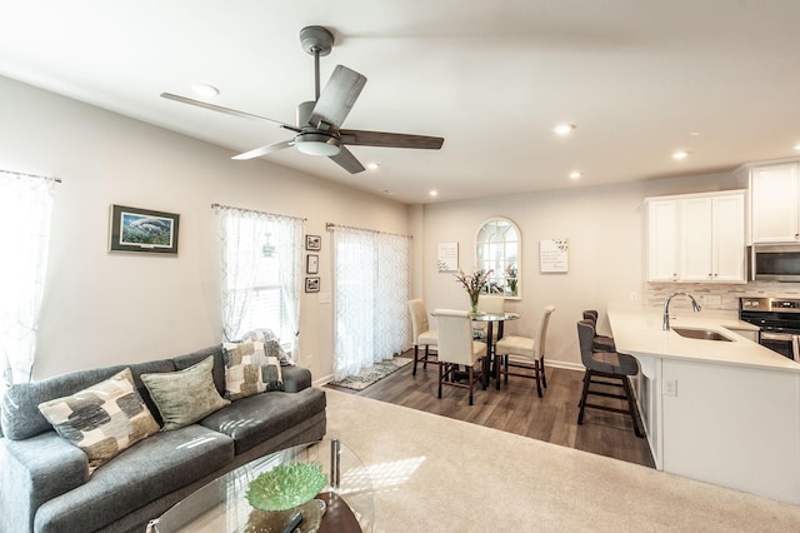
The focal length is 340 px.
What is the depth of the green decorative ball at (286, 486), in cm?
154.2
